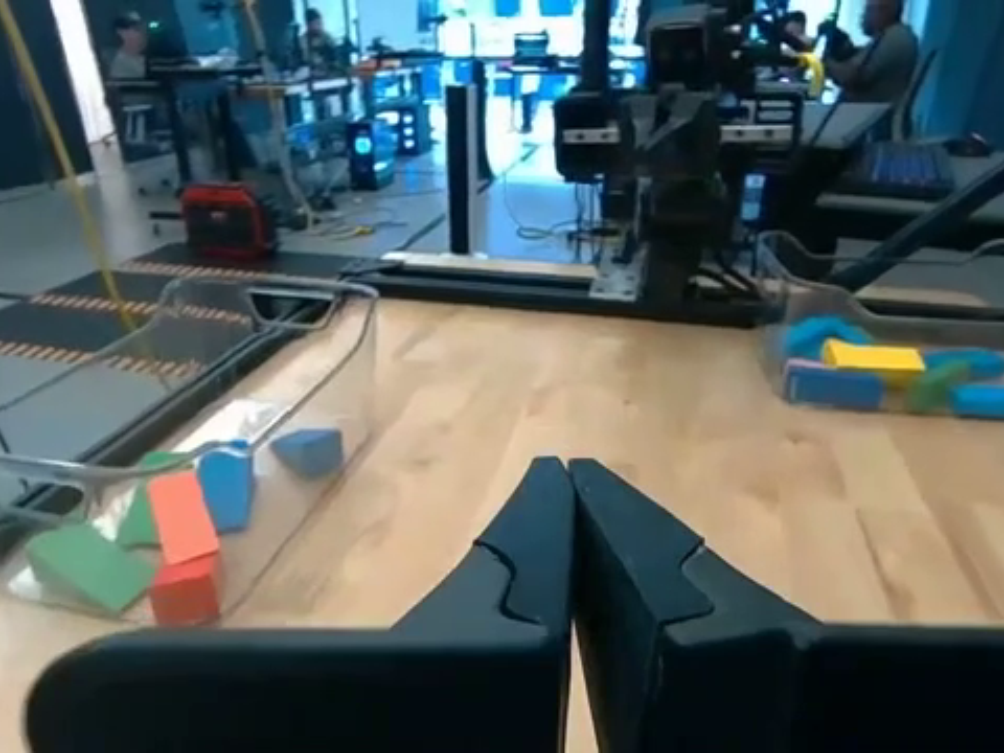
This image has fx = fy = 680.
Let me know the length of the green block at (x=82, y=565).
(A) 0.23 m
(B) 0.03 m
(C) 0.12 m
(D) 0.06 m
D
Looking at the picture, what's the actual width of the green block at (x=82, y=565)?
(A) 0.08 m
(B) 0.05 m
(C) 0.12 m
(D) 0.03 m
D
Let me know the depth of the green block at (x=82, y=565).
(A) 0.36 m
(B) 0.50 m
A
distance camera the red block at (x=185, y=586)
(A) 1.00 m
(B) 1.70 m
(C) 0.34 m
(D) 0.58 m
C
